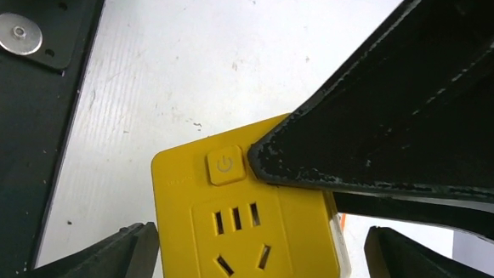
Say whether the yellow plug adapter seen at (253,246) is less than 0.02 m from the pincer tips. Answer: No
